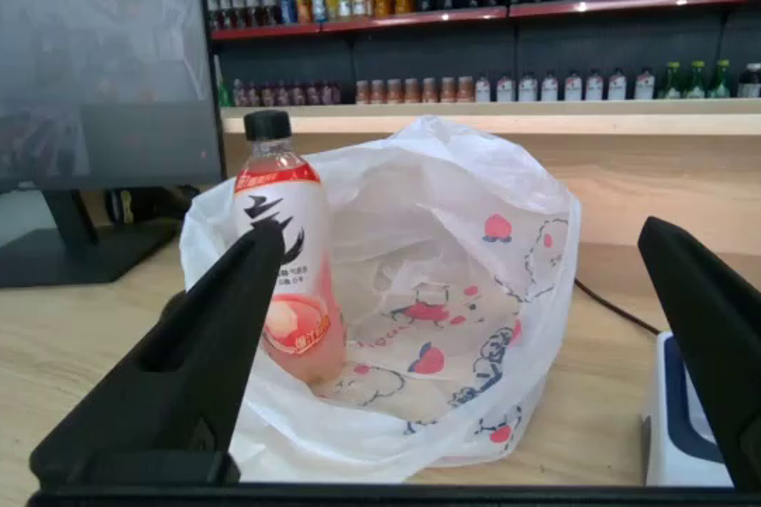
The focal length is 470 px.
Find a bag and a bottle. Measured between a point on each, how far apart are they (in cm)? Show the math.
Bag: at (455, 217), depth ≈ 42.3 cm
Bottle: at (281, 195), depth ≈ 30.0 cm
Offset across the image ≈ 12.0 cm
Depth offset = 42.3 − 30.0 = 12.3 cm
Total distance = √(offset across the image² + depth offset²) = √(12.0² + 12.3²) = 17.2 cm
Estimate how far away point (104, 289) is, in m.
0.554
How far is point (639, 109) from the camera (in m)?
0.475
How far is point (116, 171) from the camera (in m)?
0.581
